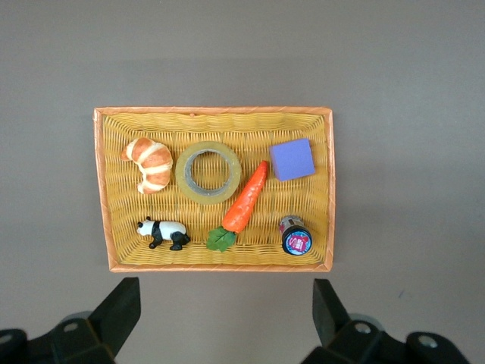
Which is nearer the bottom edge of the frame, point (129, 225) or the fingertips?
the fingertips
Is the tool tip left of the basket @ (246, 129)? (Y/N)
Y
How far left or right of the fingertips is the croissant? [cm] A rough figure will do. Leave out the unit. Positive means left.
+15
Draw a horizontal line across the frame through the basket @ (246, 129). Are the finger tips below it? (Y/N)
Y
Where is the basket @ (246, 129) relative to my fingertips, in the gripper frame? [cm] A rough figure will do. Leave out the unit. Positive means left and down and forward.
[-1, -13, +38]
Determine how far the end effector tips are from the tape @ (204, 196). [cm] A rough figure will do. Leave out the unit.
35
